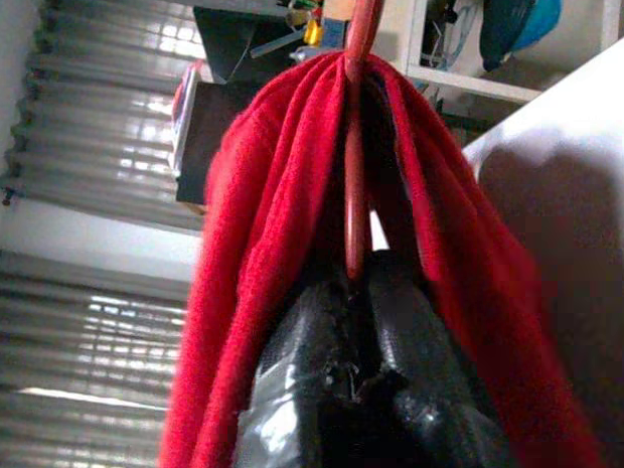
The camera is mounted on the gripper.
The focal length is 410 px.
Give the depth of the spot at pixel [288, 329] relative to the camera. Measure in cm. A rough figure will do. I'd estimate 7 cm.
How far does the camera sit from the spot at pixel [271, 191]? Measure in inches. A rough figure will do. I'd estimate 3 in.
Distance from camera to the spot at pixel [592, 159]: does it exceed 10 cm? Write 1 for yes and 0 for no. 1
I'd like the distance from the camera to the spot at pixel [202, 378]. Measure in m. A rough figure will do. 0.08 m or so.
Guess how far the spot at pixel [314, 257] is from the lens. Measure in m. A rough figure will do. 0.08 m, roughly.
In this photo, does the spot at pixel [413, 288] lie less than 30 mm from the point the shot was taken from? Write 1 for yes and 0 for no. 0
